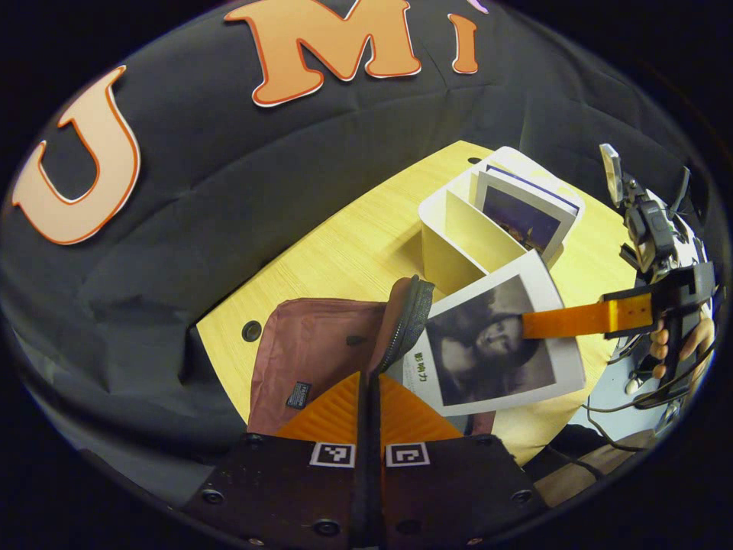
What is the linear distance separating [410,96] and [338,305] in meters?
0.52

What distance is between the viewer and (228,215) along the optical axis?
1.135 feet

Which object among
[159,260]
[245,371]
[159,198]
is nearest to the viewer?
[159,198]

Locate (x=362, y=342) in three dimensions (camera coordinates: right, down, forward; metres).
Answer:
(-0.006, 0.108, 0.332)

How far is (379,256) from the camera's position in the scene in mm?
513

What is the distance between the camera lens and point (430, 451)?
5.9 centimetres

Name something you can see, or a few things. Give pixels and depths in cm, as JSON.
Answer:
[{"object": "bookshelf", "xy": [485, 229], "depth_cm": 33.8}, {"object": "schoolbag", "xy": [324, 343], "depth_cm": 33.4}]

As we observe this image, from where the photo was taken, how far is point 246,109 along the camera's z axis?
0.23m

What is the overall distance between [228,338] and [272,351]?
0.19 m

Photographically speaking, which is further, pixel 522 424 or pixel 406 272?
pixel 406 272

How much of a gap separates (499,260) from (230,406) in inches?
26.67

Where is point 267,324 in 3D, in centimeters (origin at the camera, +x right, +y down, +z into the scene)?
(-15.1, 8.5, 34.5)

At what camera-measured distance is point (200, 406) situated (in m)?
0.39

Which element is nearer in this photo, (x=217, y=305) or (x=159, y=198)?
(x=159, y=198)

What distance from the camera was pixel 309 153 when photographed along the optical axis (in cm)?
37.1

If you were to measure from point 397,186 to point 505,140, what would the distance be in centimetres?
71.5

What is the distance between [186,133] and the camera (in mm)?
198

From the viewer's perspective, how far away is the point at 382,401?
0.349 feet
